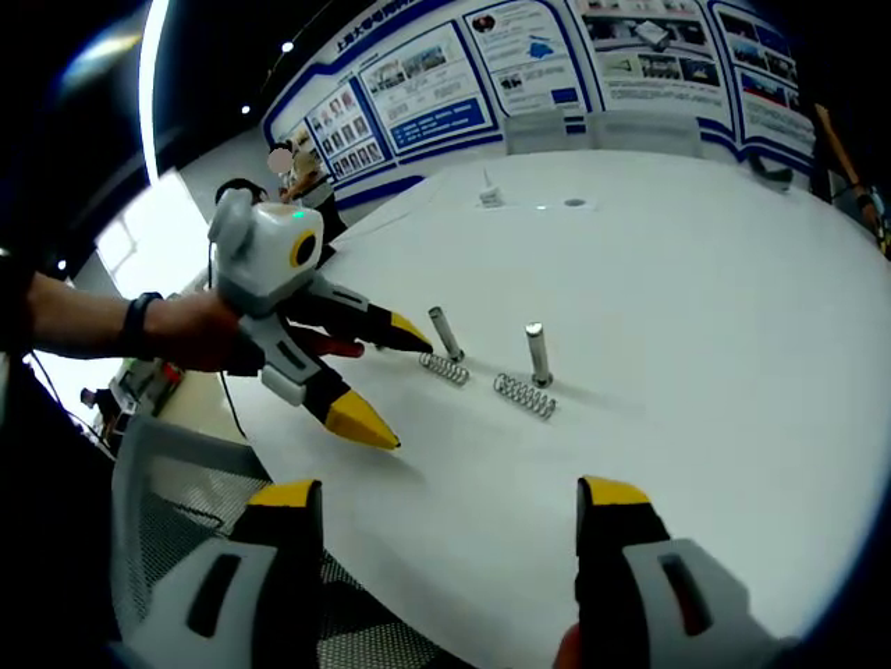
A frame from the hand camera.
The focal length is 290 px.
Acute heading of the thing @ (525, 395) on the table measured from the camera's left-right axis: 46 degrees
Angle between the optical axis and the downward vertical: 52 degrees
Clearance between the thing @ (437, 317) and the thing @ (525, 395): 45 mm
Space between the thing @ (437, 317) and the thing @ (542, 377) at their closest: 73 mm
